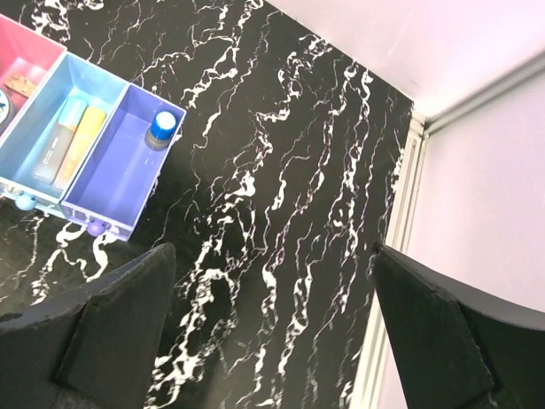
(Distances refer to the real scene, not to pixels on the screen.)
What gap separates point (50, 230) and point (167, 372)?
8.58 inches

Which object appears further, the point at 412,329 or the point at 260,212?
the point at 260,212

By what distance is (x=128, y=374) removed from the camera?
0.10 metres

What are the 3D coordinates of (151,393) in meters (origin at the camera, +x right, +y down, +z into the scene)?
(-0.141, 0.221, 0.401)

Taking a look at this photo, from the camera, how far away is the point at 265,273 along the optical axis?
0.49 meters

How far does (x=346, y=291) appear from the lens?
21.21 inches

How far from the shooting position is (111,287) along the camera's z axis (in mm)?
97

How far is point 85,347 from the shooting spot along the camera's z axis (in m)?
0.08

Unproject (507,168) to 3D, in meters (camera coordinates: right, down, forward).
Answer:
(0.370, -0.057, 0.538)

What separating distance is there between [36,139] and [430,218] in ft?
2.07

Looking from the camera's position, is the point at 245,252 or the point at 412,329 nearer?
the point at 412,329

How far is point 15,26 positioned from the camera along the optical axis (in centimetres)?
38.7

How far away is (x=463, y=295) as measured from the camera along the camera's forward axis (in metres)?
0.09

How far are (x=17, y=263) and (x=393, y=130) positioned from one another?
63.6 cm

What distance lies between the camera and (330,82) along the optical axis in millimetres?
646

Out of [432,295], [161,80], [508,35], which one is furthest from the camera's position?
[508,35]

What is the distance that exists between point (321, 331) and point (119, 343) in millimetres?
448

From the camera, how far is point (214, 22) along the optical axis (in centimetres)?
58.0

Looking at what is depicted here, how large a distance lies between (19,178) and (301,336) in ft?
1.35

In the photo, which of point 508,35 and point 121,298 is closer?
point 121,298

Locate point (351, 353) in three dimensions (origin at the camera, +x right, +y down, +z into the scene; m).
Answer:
(0.118, 0.222, 0.513)

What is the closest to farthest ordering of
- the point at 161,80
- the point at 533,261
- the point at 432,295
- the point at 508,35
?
the point at 432,295
the point at 533,261
the point at 161,80
the point at 508,35

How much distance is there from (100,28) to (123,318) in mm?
532
